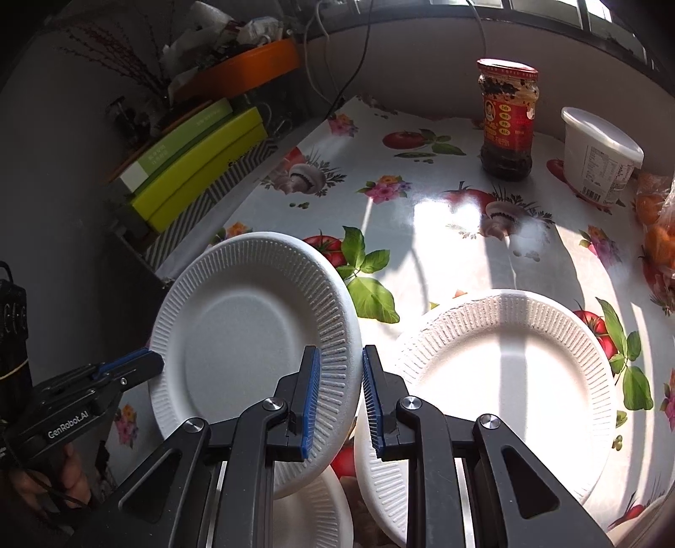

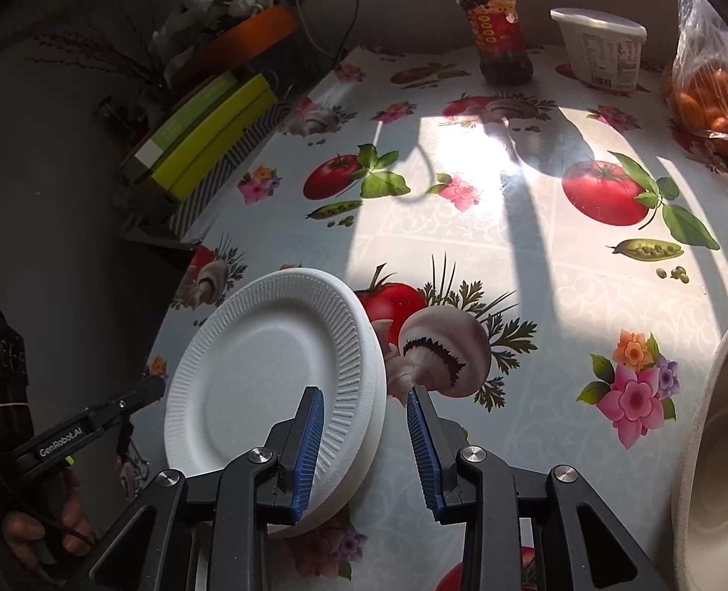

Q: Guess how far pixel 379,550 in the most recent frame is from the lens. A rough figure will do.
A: 12cm
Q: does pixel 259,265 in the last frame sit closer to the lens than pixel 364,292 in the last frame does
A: no
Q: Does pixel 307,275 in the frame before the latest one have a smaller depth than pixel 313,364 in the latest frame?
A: yes
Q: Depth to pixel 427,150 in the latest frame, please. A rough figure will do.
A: 25cm
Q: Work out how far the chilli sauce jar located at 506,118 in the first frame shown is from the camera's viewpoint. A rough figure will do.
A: 17cm
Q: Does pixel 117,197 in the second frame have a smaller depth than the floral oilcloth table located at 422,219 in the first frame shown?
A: no
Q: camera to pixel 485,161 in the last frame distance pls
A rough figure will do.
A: 22cm
